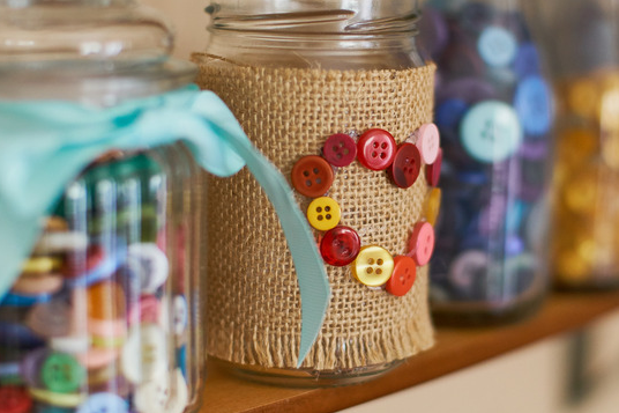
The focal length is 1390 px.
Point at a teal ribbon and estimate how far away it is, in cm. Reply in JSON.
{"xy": [64, 152], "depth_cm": 44.1}
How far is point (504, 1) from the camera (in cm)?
60.7
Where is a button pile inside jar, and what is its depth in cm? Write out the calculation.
Location: (487, 153)
Edges: (480, 2), (494, 305)
Apparent size = sqrt((494 - 480)^2 + (305 - 2)^2) = 303 px
Real size: about 13.0 cm
Depth = focal length * real size / apparent size = 1390 * 13.0 / 303 = 59.6 cm
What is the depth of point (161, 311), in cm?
47.7
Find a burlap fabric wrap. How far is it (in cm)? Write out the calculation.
Location: (360, 200)
Edges: (307, 367), (319, 71)
Apparent size = sqrt((319 - 307)^2 + (367 - 71)^2) = 296 px
Real size: about 11.0 cm
Depth = focal length * real size / apparent size = 1390 * 11.0 / 296 = 51.7 cm
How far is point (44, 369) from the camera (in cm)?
45.2
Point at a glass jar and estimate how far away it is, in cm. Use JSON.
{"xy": [322, 145], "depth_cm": 50.8}
